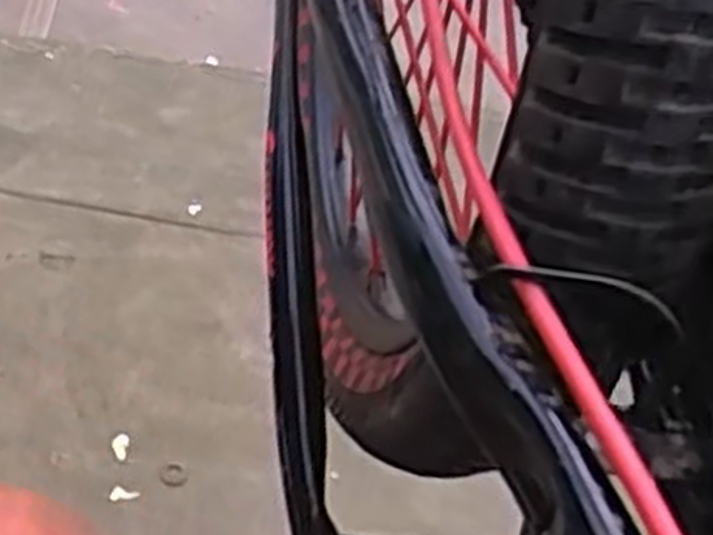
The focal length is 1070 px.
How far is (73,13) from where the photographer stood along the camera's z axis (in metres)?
1.020

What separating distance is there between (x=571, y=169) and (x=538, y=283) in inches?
1.24

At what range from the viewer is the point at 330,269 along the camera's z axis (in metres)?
0.552

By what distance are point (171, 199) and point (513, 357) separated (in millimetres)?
686

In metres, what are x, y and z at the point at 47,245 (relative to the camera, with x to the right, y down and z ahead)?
(-0.250, -0.016, 0.845)

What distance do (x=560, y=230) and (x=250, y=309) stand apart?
1.999ft

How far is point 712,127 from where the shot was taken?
25.9cm

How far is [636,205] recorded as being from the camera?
10.48 inches

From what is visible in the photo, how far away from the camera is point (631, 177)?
263 mm

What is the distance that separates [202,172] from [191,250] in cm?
7.8

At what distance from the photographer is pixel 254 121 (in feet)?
3.174

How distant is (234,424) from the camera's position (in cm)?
78.6

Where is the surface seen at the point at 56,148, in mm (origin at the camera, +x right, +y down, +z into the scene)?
(-262, -104, 908)

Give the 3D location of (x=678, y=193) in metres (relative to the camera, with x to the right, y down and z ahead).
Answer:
(0.070, -0.018, 0.268)

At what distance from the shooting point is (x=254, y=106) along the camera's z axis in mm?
991

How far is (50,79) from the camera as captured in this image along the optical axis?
3.134 ft

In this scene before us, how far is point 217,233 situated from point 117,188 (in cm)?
9.6
